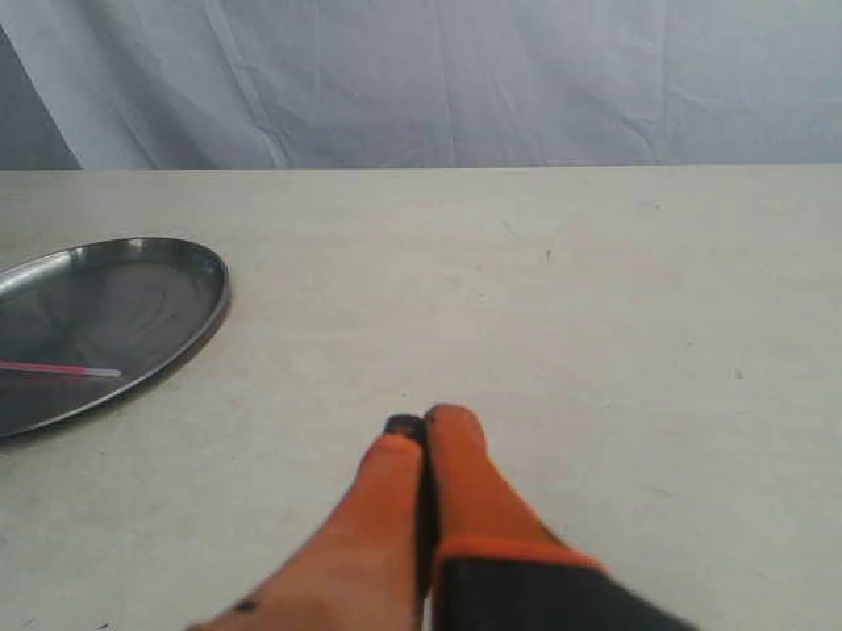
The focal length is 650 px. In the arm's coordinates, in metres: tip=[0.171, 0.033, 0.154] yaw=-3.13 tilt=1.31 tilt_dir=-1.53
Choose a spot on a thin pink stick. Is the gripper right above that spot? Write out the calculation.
Thin pink stick: at (54, 368)
Where the gripper would land: below the image
Error right in the image ≈ -0.281 m
Error up in the image ≈ 0.275 m
Image right, in the arm's axes = (cos(yaw), sin(yaw)) = (cos(-3.13), sin(-3.13)) = (-1.000, -0.012)
Image up, in the arm's axes = (-sin(yaw), cos(yaw)) = (0.012, -1.000)
Move = error right × image right + error up × image up = -0.281 × (-1.000, -0.012) + 0.275 × (0.012, -1.000) = (0.284, -0.272) m
Goal = tip + move = (0.171, 0.033) + (0.284, -0.272) = (0.455, -0.239) m
Distance to move = √(0.284² + (-0.272)²) = 0.393 m
Lined up (within 0.02 m)? 0.393 ≥ 0.02, so no
